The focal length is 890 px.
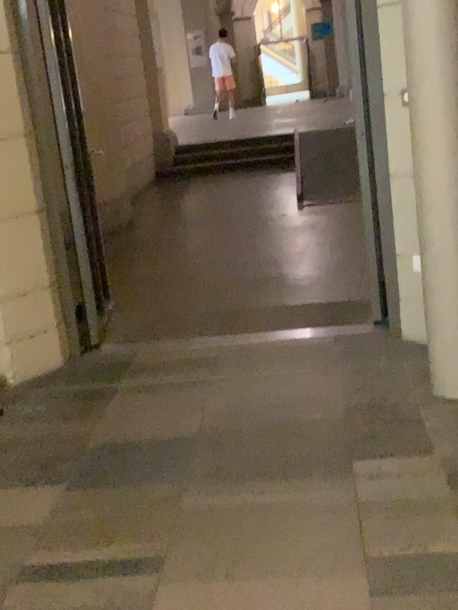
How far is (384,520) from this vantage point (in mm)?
2842

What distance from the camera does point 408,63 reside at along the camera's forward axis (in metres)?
3.39

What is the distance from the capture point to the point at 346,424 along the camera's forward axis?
11.7ft

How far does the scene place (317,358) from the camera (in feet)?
14.4

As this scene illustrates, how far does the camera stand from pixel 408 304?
4.39 metres

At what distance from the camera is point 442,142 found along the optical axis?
138 inches

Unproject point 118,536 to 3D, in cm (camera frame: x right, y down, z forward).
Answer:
(-36, 74, 292)

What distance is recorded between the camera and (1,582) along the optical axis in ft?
8.96

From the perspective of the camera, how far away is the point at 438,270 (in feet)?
12.0

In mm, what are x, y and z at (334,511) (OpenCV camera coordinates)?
(338, 663, 2923)

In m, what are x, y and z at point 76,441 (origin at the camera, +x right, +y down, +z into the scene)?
(-0.63, 0.56, 3.71)

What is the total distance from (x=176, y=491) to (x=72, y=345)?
185cm

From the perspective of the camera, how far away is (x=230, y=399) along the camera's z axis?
397 cm
